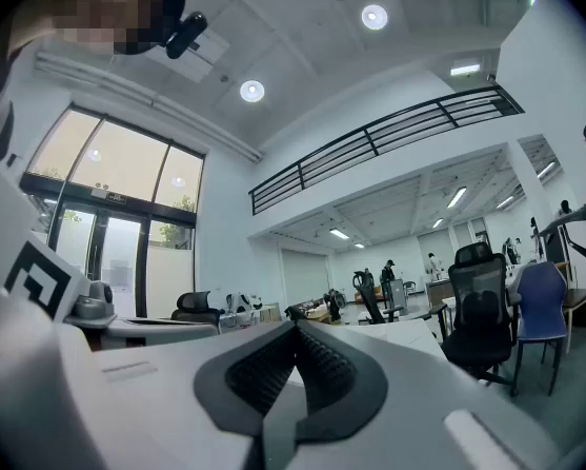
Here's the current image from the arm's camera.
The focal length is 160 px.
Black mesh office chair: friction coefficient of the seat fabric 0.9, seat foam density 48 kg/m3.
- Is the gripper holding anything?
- No, there is nothing visible between the gripper's fingers.
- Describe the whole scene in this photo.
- This is a wide-angle view across a pale surface in a bright, high-ceilinged room with white walls, tall dark-framed windows and glass doors on the left. A raised level with a black railing runs along the right, above an area with office chairs, desks and various equipment. Black gripper fingers are visible at the bottom of the view.
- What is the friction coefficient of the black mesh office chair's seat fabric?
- The friction coefficient of the seat fabric is 0.9.
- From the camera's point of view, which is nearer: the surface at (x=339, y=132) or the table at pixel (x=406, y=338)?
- the table at pixel (x=406, y=338)
